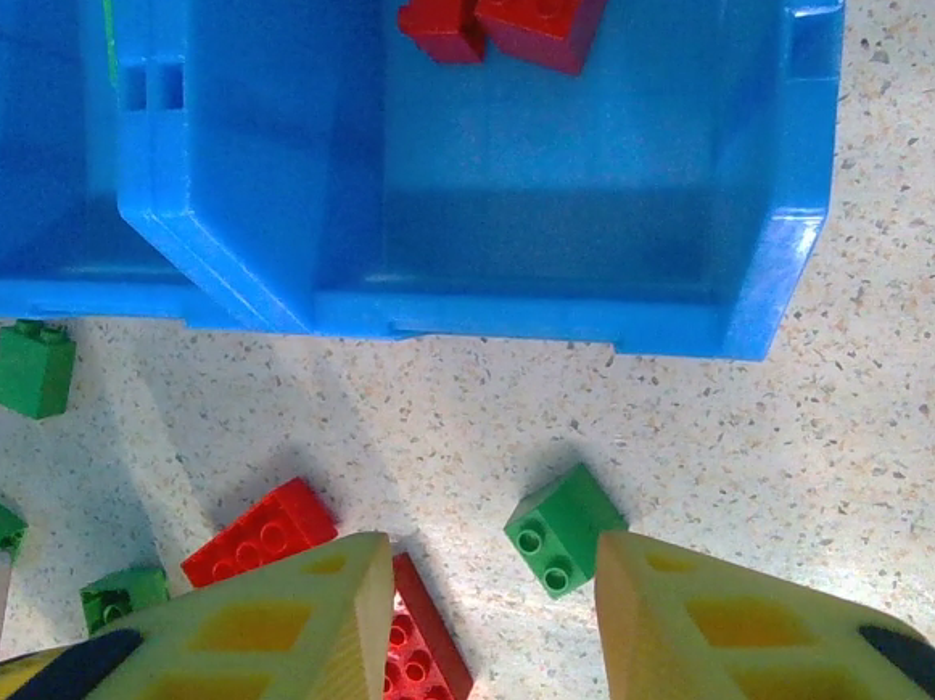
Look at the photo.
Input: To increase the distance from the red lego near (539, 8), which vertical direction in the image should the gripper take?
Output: down
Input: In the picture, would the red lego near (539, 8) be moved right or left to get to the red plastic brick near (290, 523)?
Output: left
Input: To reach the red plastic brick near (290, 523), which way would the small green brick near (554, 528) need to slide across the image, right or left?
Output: left
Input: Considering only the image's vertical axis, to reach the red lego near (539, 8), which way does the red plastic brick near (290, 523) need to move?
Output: up
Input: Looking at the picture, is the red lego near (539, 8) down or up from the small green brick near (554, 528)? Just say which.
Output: up
